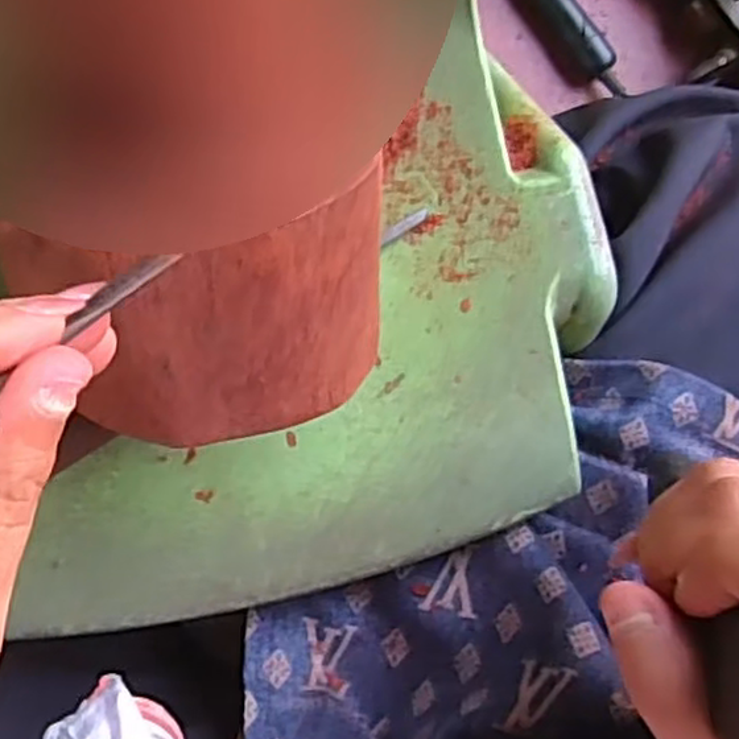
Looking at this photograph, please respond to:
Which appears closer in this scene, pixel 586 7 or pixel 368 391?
pixel 368 391

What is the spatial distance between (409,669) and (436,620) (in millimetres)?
23

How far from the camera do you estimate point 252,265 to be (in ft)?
0.723

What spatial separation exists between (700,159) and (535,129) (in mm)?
77

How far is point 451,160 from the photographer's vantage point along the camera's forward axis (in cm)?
34.7

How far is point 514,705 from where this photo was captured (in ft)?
1.050

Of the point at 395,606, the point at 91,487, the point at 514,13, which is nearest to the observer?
the point at 91,487

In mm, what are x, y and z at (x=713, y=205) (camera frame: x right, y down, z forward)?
(149, -72, 383)

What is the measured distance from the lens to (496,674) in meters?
0.334

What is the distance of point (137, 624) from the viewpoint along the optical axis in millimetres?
323

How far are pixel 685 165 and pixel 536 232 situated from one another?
8.7cm

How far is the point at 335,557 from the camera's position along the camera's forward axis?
33.3cm

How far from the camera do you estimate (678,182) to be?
1.234ft

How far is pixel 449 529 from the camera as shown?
1.112 feet

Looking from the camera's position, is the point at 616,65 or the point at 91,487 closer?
the point at 91,487

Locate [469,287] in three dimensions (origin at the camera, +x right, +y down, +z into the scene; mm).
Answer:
(39, -33, 342)

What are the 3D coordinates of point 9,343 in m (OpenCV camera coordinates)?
(-0.061, -0.004, 0.146)

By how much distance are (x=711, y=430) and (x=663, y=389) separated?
0.025 meters

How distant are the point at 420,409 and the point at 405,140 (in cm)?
10.9

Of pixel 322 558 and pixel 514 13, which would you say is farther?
pixel 514 13

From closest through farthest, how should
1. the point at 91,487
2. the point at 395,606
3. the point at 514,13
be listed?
the point at 91,487 → the point at 395,606 → the point at 514,13

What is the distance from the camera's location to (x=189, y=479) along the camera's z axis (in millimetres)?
328

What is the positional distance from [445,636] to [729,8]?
0.456m
